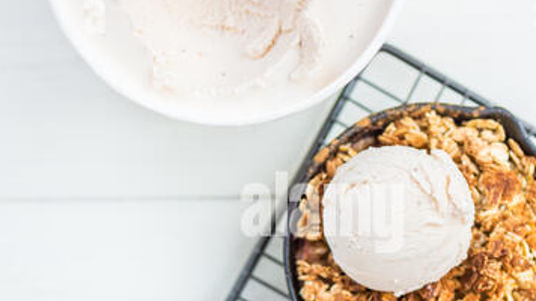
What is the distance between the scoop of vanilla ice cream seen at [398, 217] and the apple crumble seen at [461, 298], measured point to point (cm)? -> About 5.0 centimetres
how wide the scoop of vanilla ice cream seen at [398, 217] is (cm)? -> About 6.0 centimetres
